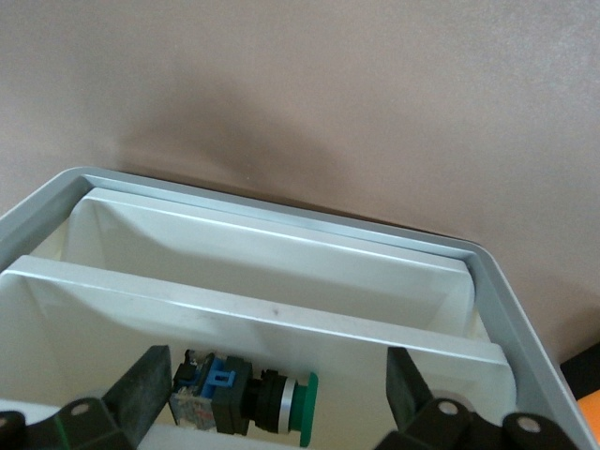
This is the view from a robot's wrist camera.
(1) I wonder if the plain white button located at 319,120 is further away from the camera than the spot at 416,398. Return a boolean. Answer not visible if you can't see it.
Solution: not visible
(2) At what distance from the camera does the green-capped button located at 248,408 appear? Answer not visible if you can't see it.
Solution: About 19.5 centimetres
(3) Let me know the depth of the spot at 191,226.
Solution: About 23.5 centimetres
